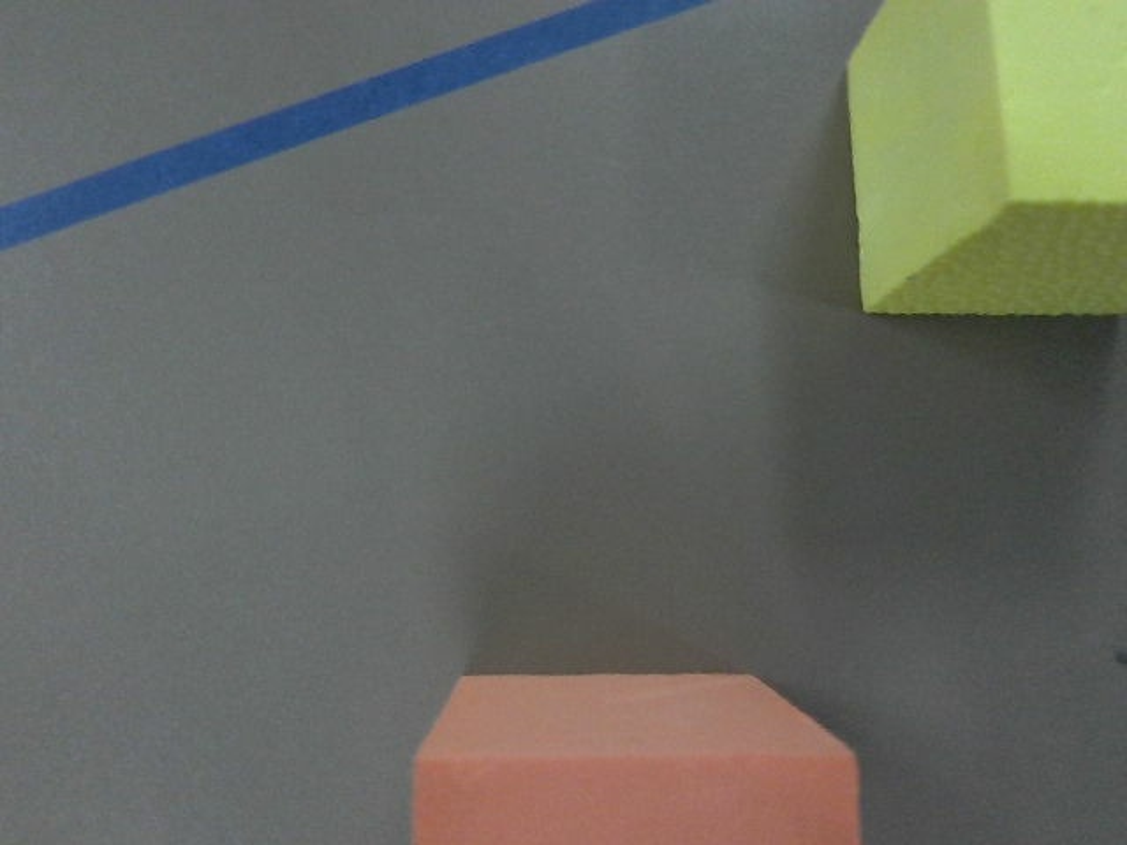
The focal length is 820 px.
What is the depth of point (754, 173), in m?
0.191
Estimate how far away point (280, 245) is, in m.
0.187
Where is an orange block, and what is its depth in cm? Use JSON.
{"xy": [585, 757], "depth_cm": 11.1}
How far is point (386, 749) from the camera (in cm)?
17.2
